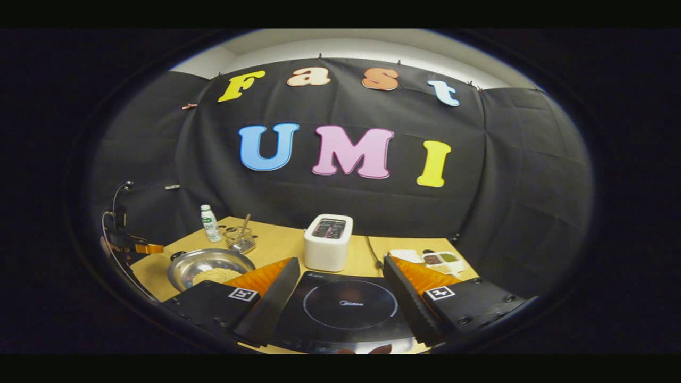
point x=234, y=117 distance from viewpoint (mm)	623
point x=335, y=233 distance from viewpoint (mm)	442
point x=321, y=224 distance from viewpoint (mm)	498
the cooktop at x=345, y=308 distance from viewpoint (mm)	272
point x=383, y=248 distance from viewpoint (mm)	598
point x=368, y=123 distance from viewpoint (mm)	692
